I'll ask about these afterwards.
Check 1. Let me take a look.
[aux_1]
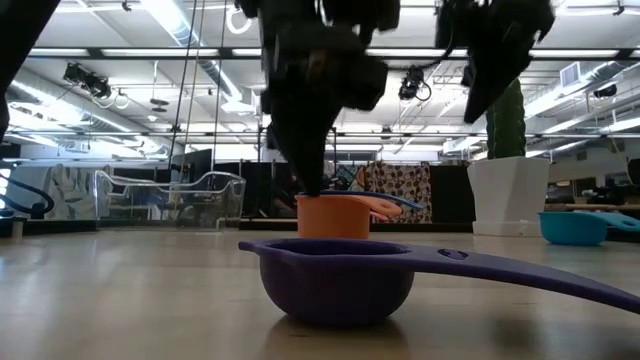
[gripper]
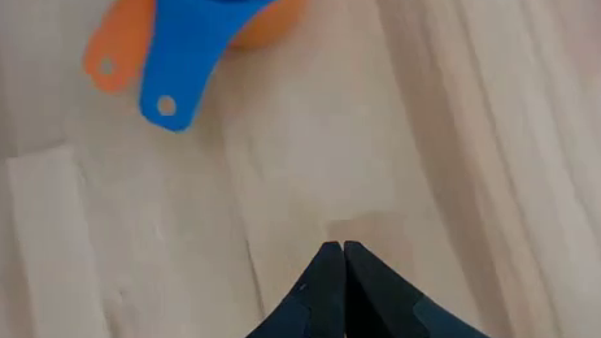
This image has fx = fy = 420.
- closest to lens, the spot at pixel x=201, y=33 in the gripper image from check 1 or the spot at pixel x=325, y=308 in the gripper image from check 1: the spot at pixel x=325, y=308 in the gripper image from check 1
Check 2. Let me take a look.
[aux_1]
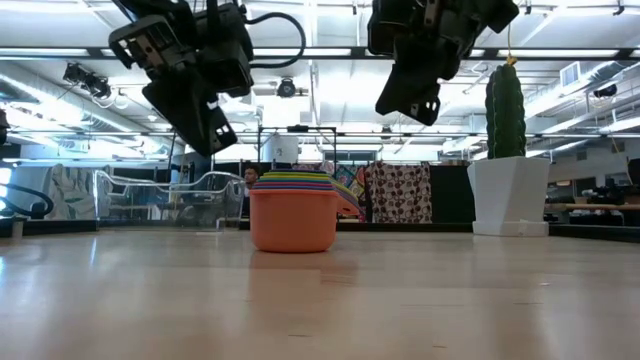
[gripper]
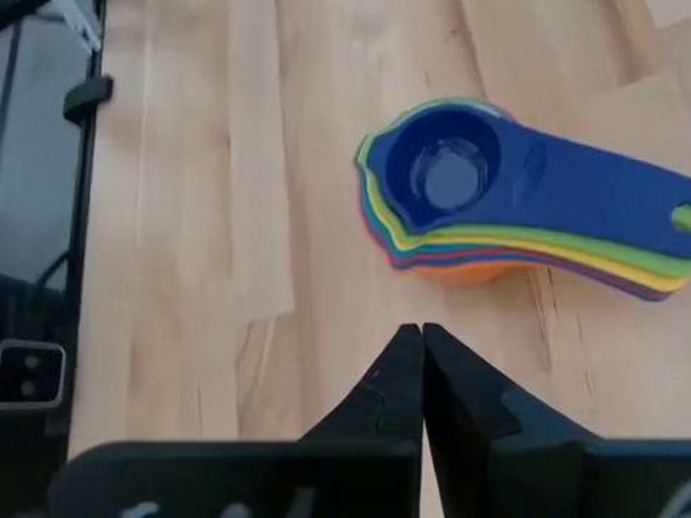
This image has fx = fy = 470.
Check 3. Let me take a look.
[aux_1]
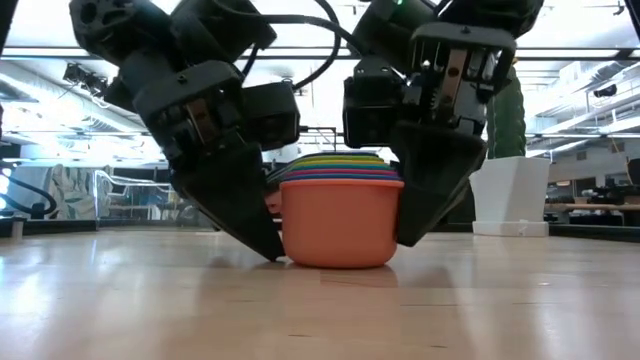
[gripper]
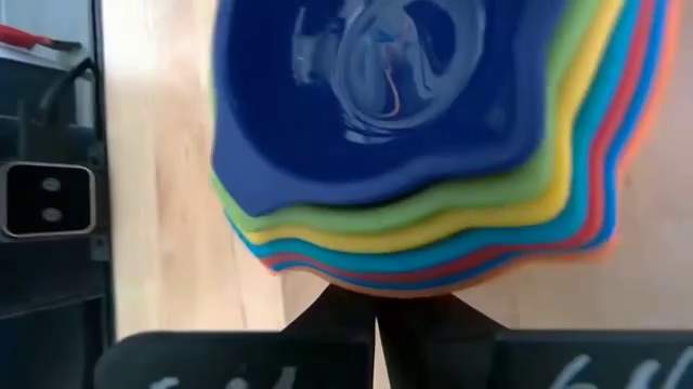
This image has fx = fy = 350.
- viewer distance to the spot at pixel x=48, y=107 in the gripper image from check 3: 234 mm
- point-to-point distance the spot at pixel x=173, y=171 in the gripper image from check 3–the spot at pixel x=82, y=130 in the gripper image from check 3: 108 mm
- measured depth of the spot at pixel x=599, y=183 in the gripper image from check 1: 258 mm
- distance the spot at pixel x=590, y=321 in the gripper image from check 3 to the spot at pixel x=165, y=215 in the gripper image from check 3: 195 mm
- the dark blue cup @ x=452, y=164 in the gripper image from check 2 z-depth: 204 mm
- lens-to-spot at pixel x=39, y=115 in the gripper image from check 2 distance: 491 mm
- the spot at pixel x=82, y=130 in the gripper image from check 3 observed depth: 242 mm
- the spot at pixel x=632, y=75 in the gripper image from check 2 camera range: 235 mm
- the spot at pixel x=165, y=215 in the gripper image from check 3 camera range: 195 mm
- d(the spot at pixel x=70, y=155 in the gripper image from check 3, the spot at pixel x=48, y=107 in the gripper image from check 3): 36 mm
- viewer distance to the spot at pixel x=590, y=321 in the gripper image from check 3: 93 mm
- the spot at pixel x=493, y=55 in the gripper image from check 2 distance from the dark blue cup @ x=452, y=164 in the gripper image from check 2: 117 mm
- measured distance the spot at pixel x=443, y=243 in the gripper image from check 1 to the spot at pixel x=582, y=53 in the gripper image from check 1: 150 mm
